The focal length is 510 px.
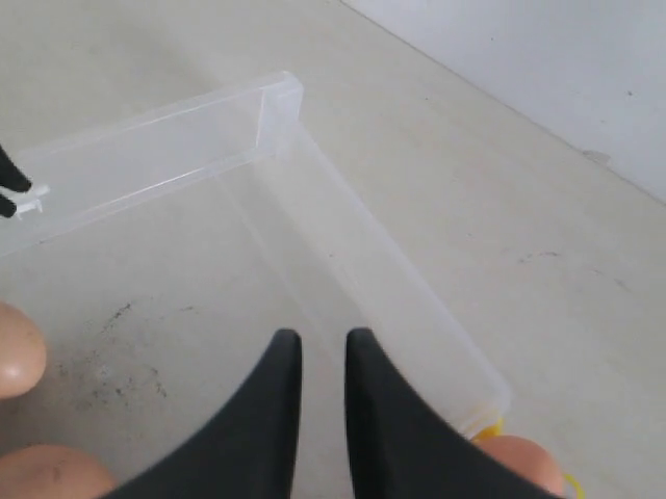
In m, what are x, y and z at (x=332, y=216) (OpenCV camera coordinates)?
(0.001, -0.007, 0.375)

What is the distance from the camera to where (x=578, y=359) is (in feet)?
1.126

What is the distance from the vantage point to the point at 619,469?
1.000ft

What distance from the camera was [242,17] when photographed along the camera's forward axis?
502 mm

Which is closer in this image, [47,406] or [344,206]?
[47,406]

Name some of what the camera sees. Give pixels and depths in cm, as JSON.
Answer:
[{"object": "box wall", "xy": [416, 301], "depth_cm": 34.7}]

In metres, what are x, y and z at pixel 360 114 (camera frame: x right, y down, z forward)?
(0.025, -0.097, 0.449)

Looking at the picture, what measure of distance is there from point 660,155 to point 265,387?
0.465 m

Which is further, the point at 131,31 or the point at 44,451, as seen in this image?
the point at 131,31

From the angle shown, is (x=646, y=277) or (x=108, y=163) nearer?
(x=108, y=163)

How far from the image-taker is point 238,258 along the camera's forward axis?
34.2 cm

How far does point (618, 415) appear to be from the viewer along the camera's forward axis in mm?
325

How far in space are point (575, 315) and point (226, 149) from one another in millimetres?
282

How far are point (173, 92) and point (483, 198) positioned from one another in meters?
0.267

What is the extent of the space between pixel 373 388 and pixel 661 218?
443mm

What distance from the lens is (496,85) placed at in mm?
502

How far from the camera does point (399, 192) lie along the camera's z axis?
1.322ft

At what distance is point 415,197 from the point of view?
40.3cm
